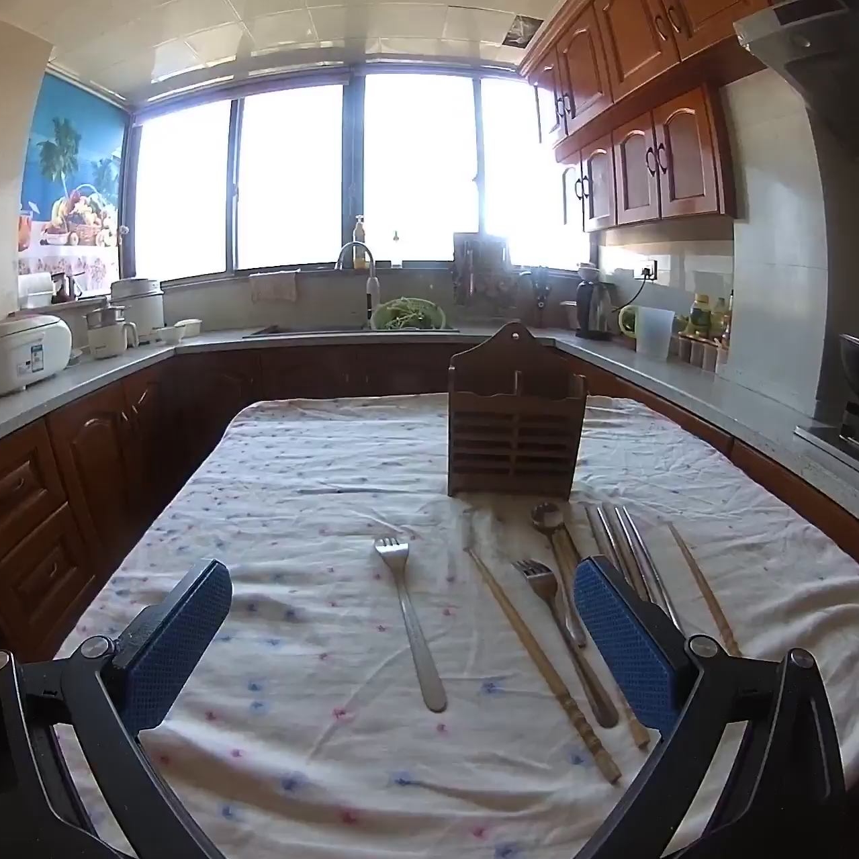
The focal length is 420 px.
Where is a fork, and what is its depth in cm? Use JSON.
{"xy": [395, 552], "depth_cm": 33.8}
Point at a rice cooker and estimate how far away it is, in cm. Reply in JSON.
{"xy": [142, 295], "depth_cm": 149.6}
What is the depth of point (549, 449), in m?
0.426
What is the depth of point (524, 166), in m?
1.819
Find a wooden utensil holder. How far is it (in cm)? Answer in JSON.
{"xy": [518, 401], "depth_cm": 41.1}
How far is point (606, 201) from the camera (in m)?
1.332
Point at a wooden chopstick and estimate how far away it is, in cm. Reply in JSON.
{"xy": [604, 761], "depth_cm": 15.5}
